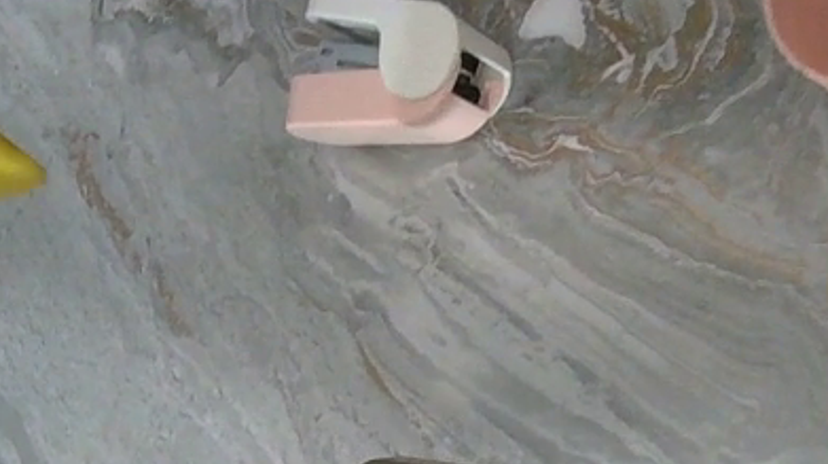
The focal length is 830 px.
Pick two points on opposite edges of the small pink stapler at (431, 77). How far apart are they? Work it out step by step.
Real size ≈ 5.7 cm
Edges: (316, 64), (508, 87)
Apparent size = √((508 − 316)² + (87 − 64)²) = 193 px
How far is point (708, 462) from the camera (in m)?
0.19
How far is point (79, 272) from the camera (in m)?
0.32
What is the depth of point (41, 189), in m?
0.34
